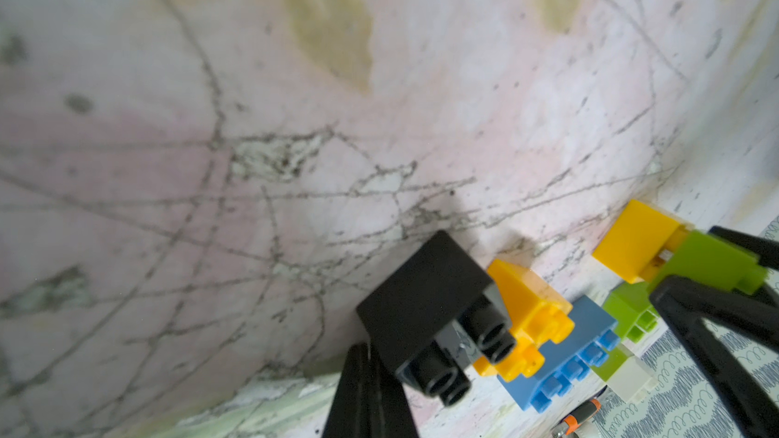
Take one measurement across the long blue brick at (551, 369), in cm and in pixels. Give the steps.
Actual size ~ 6.9 cm
Edge pixels: (517, 403), (608, 313)
Size in the image = sqrt((608 - 517)**2 + (403 - 313)**2) = 128 px
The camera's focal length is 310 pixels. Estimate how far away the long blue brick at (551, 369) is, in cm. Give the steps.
Distance = focal length * actual size / size in the image = 310 * 6.9 / 128 = 16.7 cm
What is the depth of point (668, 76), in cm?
10.4
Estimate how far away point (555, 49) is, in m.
0.072
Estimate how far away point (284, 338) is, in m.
0.076
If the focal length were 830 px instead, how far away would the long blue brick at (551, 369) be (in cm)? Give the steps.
Distance = focal length * actual size / size in the image = 830 * 6.9 / 128 = 44.7 cm
